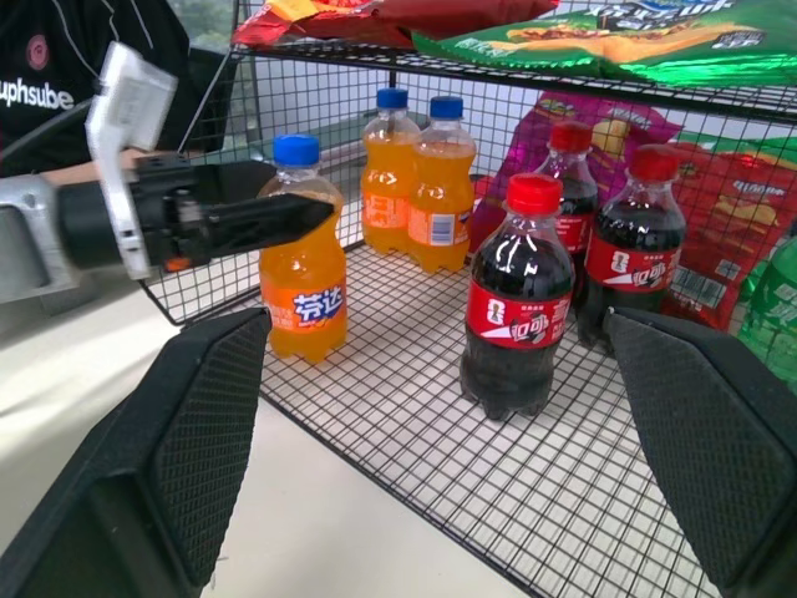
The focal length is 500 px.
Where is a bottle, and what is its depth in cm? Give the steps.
Position in the image: (521, 268)
Edges: (470, 291), (569, 302)
Apparent size = √((569 − 470)² + (302 − 291)²) = 100 px
Real size ≈ 5.7 cm
Depth = focal length × real size ÷ apparent size = 500 × 5.7 ÷ 100 = 28.5 cm
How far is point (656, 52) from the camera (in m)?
0.193
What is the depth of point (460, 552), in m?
0.248
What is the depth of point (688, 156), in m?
0.407
